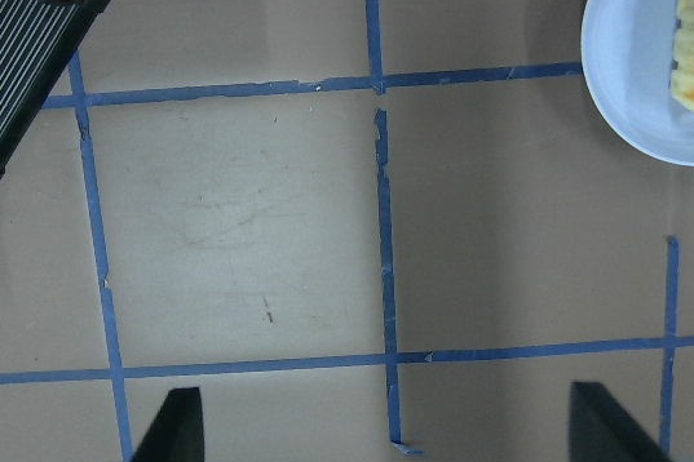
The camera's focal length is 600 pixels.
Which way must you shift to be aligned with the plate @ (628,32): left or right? Should be right.
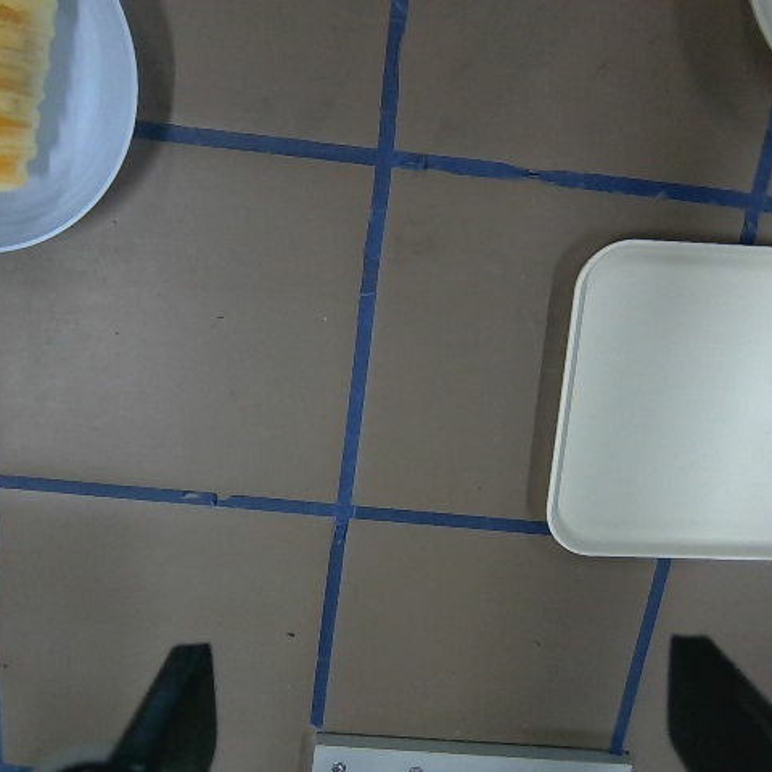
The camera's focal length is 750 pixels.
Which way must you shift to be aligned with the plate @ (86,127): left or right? Should be left.
